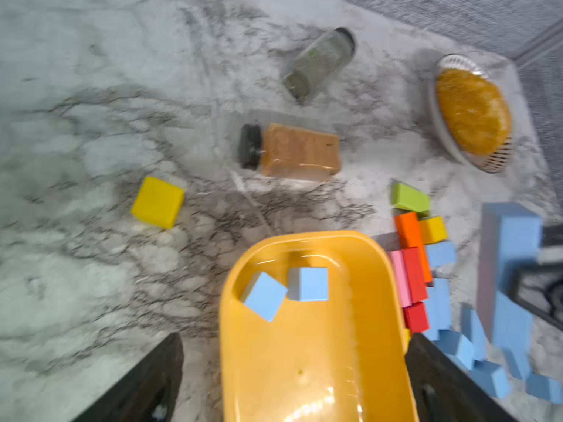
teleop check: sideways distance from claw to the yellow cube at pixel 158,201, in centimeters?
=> left by 10.5 centimeters
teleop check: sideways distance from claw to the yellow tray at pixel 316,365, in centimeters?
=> right by 2.6 centimeters
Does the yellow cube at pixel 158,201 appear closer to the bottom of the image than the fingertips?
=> no
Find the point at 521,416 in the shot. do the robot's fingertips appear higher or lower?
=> higher
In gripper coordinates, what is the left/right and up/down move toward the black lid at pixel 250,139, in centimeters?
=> left by 3.7 centimeters; up by 3.5 centimeters
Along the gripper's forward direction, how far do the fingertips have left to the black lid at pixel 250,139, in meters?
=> 0.166 meters
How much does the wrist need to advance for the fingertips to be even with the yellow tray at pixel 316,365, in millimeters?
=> 92 millimeters
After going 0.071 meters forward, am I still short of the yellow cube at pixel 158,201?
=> yes
